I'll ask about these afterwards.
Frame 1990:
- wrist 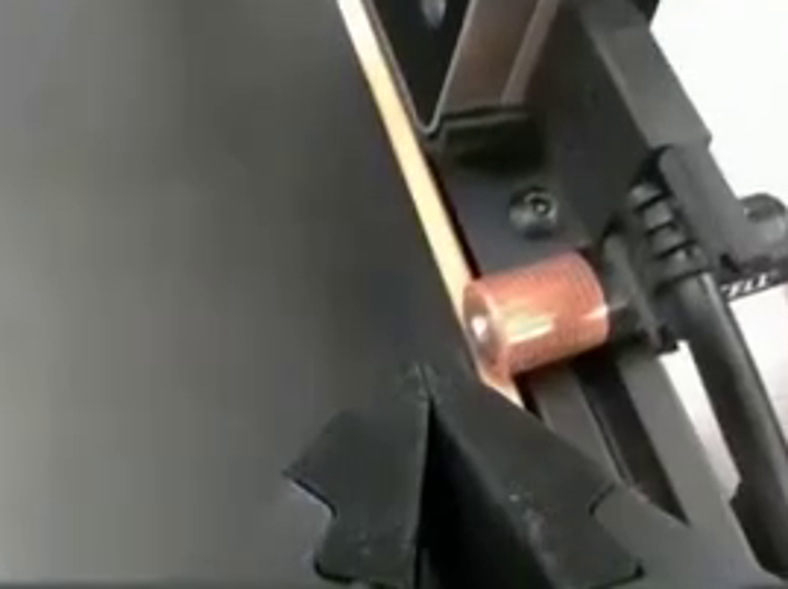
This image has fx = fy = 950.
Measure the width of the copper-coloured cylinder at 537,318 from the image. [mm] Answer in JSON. {"estimate_mm": 14}
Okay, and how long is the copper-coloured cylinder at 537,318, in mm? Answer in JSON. {"estimate_mm": 20}
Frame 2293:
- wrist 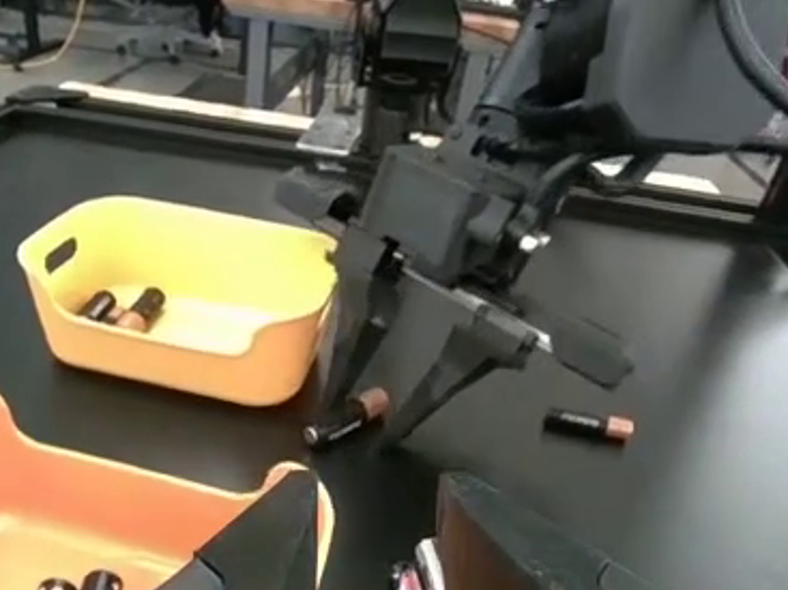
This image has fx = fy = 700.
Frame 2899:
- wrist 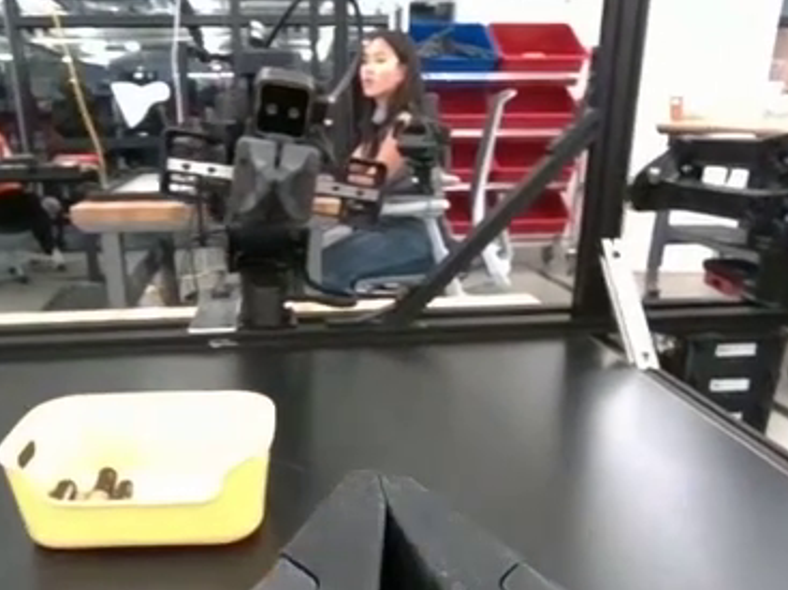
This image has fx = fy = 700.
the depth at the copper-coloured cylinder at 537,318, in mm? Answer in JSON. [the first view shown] {"estimate_mm": 131}
